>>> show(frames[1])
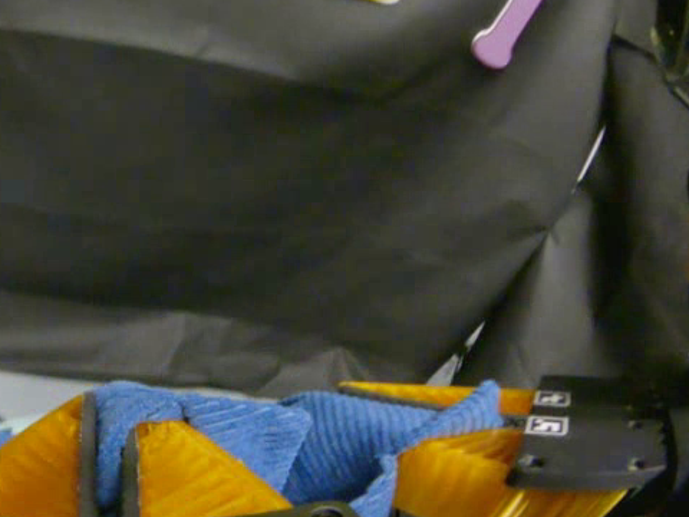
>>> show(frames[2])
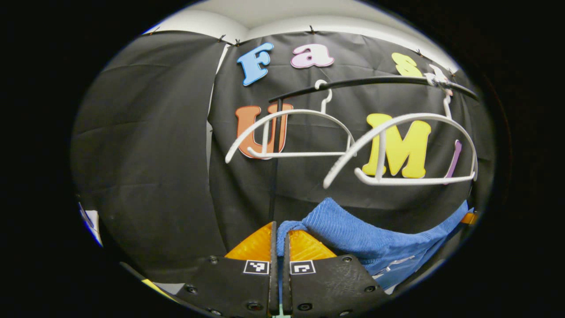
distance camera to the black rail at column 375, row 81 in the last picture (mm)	161
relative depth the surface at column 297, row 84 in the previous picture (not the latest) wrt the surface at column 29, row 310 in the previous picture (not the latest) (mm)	-118
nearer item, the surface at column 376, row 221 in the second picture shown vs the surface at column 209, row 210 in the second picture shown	surface at column 376, row 221 in the second picture shown
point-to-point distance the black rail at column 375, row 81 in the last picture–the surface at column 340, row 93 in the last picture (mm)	378
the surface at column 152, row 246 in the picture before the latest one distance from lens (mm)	700
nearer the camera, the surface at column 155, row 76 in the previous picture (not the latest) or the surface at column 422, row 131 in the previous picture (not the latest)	surface at column 155, row 76 in the previous picture (not the latest)
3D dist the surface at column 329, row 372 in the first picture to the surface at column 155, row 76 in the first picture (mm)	790
